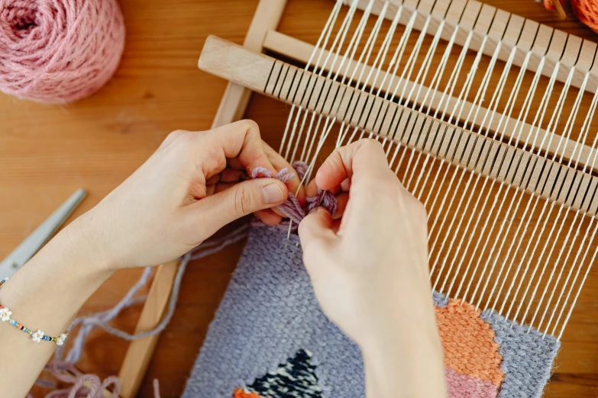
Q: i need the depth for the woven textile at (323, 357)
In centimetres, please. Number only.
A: 57.0
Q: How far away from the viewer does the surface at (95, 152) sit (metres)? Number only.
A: 0.615
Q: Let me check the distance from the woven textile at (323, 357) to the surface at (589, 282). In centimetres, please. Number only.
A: 20.8
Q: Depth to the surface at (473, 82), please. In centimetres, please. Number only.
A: 58.0
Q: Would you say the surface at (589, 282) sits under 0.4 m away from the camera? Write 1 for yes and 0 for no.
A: 0
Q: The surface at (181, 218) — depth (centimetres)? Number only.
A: 50.9
